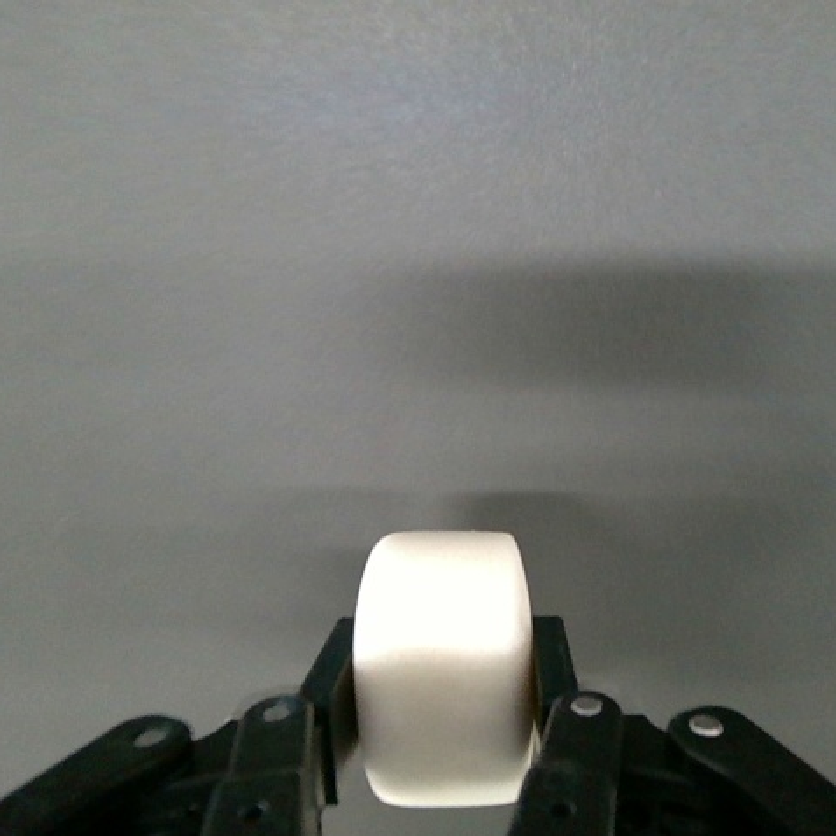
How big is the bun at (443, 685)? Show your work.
True span ≈ 5.7 cm
Edge pixels: (438, 532), (448, 807)
Apparent span = √((448 − 438)² + (807 − 532)²) = 275 px
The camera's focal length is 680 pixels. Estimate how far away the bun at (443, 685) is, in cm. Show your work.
Distance from the camera = focal length × true span ÷ apparent span = 680 × 5.7 ÷ 275 = 14.1 cm
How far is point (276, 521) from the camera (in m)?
0.210
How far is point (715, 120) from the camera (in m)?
0.163
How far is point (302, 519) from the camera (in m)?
0.209
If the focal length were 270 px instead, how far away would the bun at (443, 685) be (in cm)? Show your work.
Distance from the camera = focal length × true span ÷ apparent span = 270 × 5.7 ÷ 275 = 5.6 cm
